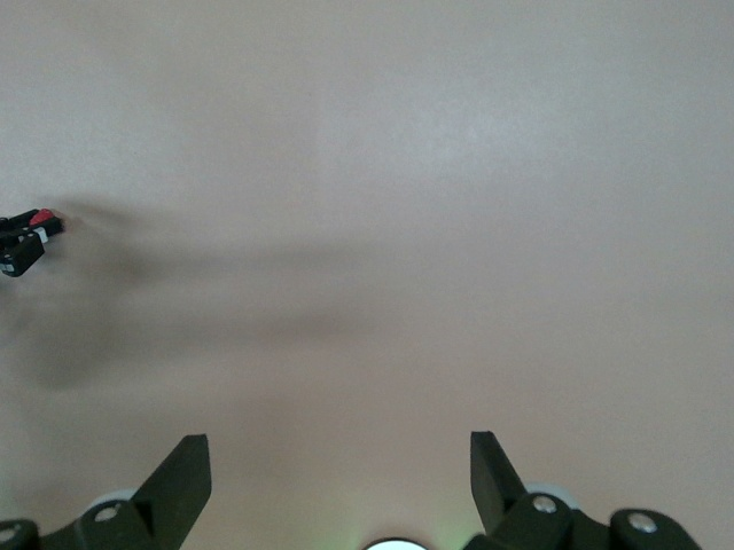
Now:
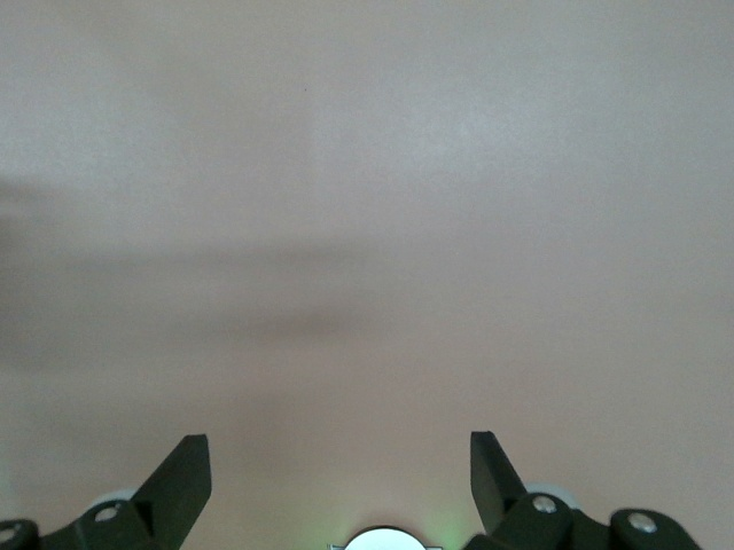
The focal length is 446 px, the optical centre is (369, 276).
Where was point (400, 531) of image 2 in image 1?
[411, 542]
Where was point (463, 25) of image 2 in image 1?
[471, 26]
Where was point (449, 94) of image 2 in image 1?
[456, 97]
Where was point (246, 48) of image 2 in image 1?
[248, 53]
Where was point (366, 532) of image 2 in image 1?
[376, 544]
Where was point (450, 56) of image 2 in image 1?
[457, 58]
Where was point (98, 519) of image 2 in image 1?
on the gripper
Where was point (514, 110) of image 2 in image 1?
[523, 112]
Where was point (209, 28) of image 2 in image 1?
[211, 32]
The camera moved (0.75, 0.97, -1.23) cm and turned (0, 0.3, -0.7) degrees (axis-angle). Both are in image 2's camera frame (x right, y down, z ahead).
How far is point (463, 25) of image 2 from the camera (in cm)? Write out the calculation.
Match in image 1: (471, 26)
Lens distortion: small
With the camera's turn undone = (471, 26) rotated by (0, -0.3, 0.7) degrees = (472, 28)
Shift in x = 472 - 463 = 9 px, too small to triangulate
Estimated depth ≈ 55.5 cm
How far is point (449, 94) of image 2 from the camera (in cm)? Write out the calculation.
Match in image 1: (456, 97)
Lens distortion: small
With the camera's turn undone = (456, 97) rotated by (0, -0.3, 0.7) degrees = (456, 98)
Shift in x = 456 - 449 = 7 px, too small to triangulate
Estimated depth ≈ 57.4 cm
